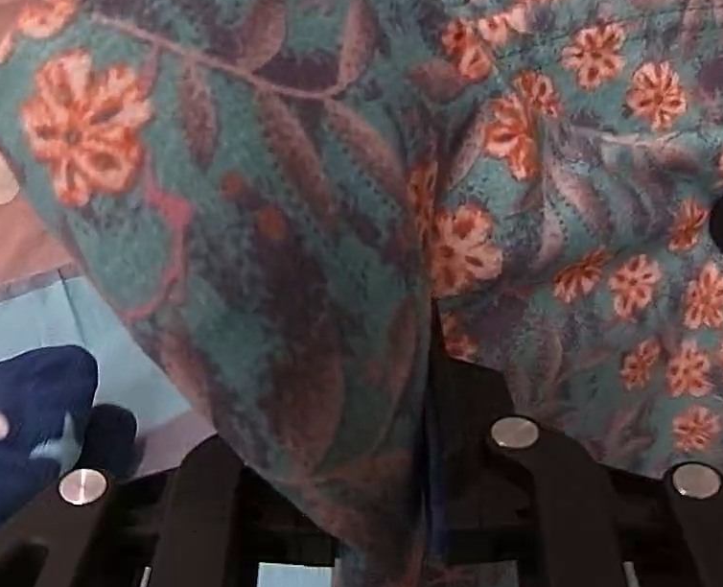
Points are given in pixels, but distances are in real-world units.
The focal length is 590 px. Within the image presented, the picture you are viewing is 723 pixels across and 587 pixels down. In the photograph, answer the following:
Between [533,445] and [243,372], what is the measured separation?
0.040 metres

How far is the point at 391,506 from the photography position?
82mm

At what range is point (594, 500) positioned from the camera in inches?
2.61

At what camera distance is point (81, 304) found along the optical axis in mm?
540

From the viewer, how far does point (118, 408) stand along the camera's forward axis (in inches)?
16.10

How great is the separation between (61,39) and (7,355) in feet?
1.714

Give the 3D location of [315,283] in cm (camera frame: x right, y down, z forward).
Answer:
(-0.5, -0.1, 6.9)

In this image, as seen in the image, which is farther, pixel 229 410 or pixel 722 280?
pixel 722 280

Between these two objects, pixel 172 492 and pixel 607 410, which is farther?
pixel 607 410

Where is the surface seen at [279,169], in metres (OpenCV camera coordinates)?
(-0.009, -0.014, 0.066)

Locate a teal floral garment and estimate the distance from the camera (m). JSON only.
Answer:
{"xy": [299, 162], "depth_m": 0.068}

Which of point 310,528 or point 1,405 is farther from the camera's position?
point 1,405

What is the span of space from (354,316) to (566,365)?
7.5 centimetres

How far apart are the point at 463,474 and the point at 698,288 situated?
0.331ft

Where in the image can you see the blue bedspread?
(28, 338)

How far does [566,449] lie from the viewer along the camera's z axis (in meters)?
0.075

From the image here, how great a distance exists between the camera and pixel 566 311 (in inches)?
5.12

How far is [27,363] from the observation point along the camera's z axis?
33.5 cm

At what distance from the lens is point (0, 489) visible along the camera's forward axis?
0.824 feet
